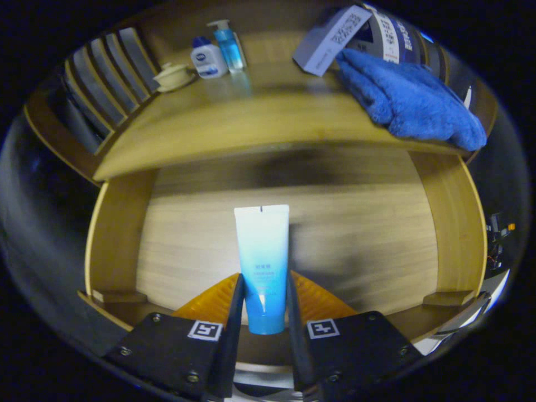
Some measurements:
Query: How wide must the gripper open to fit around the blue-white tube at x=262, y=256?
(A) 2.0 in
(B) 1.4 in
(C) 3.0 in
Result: (B) 1.4 in
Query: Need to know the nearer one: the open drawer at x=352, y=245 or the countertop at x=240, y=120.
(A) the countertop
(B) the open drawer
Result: (A) the countertop
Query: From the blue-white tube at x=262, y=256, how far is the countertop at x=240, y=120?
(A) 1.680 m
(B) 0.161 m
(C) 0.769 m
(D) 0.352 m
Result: (B) 0.161 m
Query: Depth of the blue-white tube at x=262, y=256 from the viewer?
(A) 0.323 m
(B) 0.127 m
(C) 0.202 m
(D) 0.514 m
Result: (B) 0.127 m
